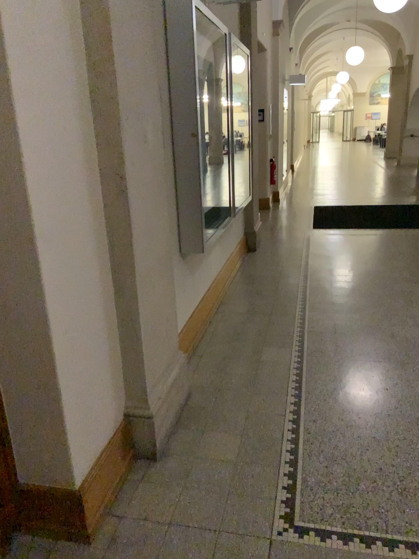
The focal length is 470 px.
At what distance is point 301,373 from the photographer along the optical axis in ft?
9.53

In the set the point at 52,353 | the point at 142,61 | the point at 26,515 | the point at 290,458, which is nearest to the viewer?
the point at 52,353

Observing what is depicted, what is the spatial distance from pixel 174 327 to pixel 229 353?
1.91 ft

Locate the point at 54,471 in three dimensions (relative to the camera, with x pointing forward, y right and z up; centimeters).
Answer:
(176, -58, -75)

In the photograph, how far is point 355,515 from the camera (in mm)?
1849

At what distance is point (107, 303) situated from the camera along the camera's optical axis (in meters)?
2.00

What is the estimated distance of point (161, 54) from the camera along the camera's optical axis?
2309 mm

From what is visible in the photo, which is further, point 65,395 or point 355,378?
point 355,378

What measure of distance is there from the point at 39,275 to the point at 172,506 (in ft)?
3.66

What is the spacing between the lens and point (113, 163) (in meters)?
1.85

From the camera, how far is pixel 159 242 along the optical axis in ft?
7.48

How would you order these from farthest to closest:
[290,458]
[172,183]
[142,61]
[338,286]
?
1. [338,286]
2. [172,183]
3. [290,458]
4. [142,61]

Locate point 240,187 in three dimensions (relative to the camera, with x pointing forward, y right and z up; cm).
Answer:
(482, 33, 89)

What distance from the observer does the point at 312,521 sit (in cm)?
182

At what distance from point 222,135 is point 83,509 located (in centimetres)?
300

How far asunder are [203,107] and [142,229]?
5.34 ft

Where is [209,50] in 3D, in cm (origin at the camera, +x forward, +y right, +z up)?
(343, 1, 165)

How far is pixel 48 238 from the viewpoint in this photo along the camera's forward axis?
1532 millimetres

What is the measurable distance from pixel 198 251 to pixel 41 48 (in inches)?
73.6

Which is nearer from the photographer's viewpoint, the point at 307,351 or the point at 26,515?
the point at 26,515

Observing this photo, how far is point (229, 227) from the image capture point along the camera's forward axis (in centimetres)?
448

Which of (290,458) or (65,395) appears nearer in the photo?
(65,395)

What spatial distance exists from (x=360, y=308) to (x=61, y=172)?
295 cm
